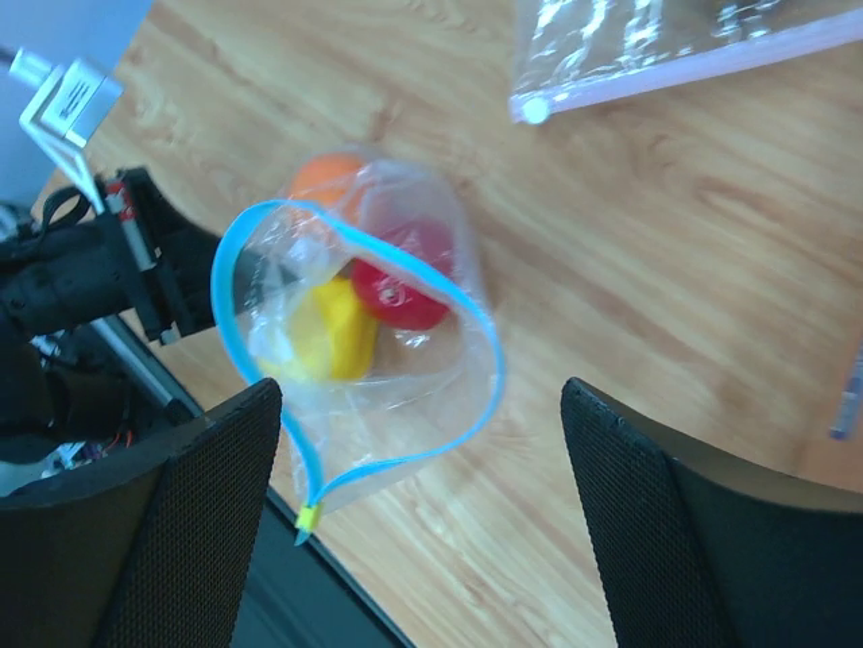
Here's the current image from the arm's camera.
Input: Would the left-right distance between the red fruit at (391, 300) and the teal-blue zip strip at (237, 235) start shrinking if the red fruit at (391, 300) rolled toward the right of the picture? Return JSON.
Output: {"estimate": "no"}
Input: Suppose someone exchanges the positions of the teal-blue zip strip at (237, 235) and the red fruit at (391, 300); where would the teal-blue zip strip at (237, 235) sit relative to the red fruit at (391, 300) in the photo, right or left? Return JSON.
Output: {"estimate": "right"}
